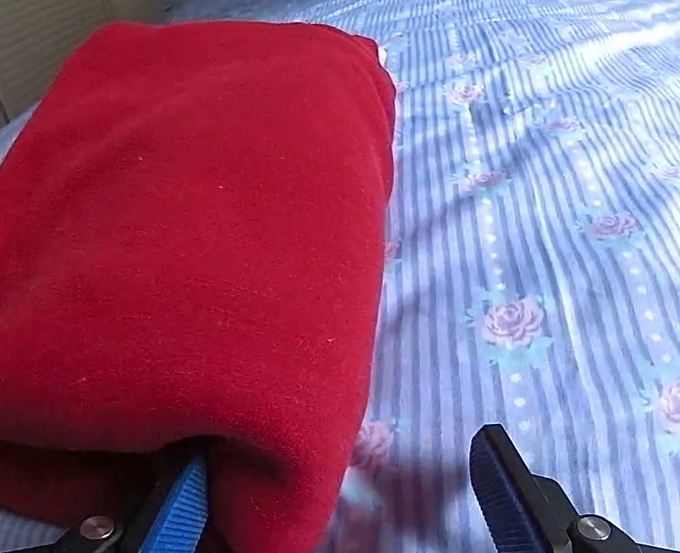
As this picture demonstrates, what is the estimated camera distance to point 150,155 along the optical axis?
127mm

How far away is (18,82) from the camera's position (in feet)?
4.432

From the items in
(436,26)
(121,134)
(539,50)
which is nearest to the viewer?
(121,134)

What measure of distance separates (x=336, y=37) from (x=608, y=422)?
18.3 cm

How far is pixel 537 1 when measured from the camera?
0.502 m

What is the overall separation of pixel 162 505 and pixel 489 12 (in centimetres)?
55.3

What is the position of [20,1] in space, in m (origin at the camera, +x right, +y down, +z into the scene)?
(-1.219, -1.065, 1.293)

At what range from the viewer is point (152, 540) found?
0.229 ft

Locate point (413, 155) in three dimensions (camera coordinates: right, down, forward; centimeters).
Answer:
(3.6, -6.1, 23.3)

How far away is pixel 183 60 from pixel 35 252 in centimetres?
9.6

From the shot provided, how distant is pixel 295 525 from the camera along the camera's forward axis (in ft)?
0.323

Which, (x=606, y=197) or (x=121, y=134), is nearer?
(x=121, y=134)

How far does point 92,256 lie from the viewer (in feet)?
0.349

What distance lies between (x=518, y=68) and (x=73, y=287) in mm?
299

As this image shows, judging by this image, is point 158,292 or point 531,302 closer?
point 158,292

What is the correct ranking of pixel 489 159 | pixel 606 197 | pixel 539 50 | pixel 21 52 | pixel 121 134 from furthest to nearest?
pixel 21 52 → pixel 539 50 → pixel 489 159 → pixel 606 197 → pixel 121 134

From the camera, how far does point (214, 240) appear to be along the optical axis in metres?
0.109

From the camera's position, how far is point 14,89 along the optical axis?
133.8 cm

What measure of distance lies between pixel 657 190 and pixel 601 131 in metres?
0.057

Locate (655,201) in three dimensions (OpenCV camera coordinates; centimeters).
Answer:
(13.8, -3.5, 17.5)

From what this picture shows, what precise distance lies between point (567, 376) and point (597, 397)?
0.037ft

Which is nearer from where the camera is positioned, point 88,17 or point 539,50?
point 539,50

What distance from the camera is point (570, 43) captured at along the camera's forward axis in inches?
12.78
